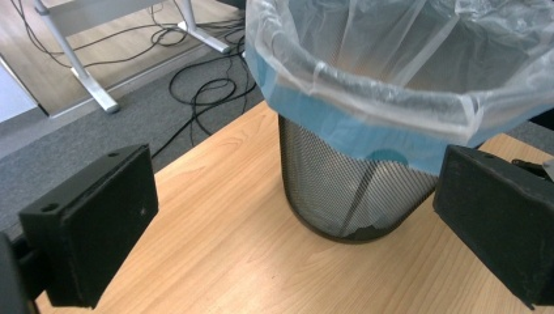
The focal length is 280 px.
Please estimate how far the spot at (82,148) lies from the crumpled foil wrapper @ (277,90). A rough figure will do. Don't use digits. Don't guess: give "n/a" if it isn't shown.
n/a
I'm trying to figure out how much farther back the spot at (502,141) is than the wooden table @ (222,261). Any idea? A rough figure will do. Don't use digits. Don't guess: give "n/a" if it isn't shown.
five inches
